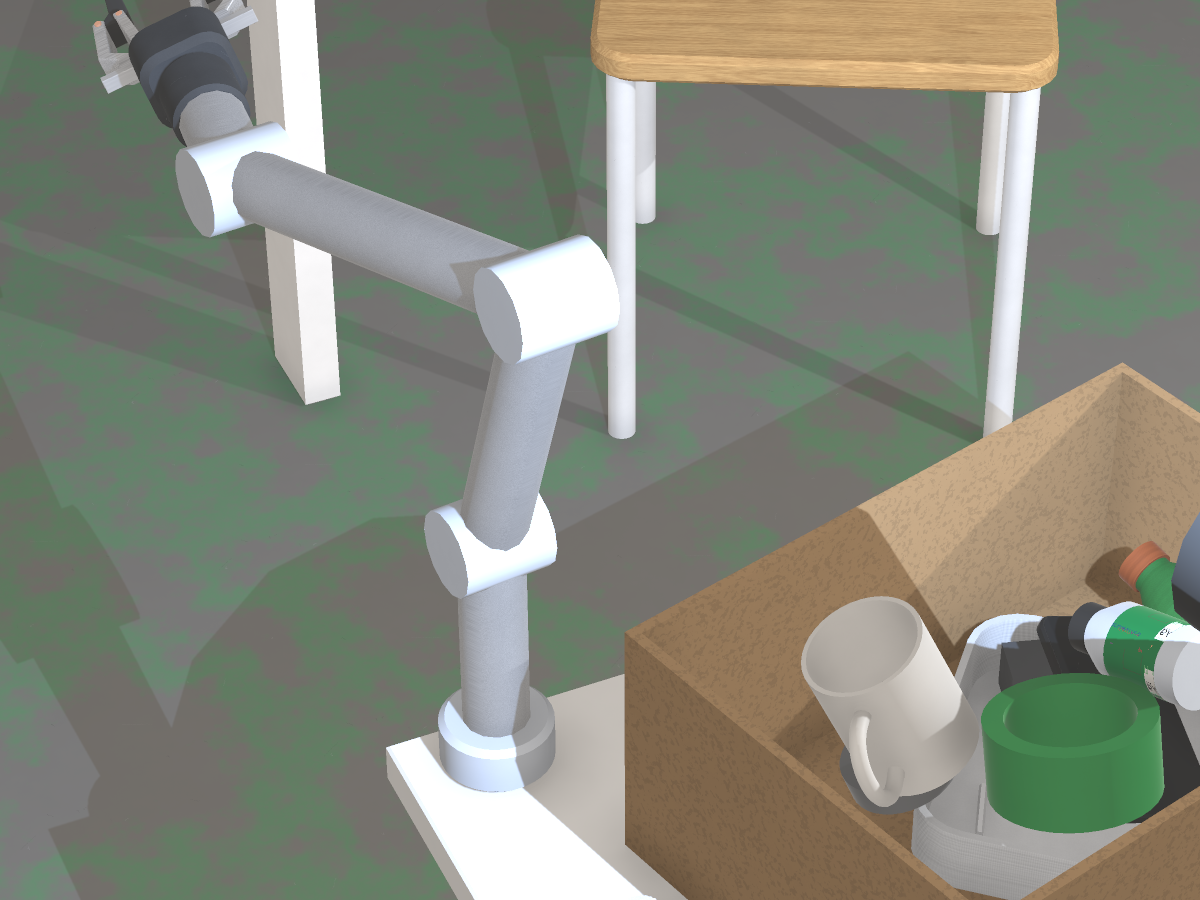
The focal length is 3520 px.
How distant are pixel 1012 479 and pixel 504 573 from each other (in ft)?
1.110

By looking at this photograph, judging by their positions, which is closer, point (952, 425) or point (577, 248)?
point (577, 248)

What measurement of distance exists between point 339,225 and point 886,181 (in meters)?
2.018

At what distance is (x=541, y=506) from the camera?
6.717 ft

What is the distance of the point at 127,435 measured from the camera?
358.8 cm

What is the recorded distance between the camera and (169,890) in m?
3.088

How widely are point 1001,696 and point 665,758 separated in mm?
196

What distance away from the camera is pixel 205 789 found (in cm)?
318.6

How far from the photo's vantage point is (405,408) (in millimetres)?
3620

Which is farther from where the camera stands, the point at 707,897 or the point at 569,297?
the point at 707,897

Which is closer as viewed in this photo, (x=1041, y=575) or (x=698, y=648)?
(x=698, y=648)

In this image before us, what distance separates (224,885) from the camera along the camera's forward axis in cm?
309.2

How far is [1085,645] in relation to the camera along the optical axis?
205.8 cm

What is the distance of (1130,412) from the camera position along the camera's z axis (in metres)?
2.200

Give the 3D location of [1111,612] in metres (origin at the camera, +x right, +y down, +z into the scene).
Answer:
(0.296, 0.094, 2.039)

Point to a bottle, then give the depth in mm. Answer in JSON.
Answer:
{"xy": [1141, 649], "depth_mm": 2010}

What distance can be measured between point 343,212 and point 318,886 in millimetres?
1229

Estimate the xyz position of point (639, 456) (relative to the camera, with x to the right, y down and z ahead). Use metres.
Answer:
(0.040, 0.007, 3.557)
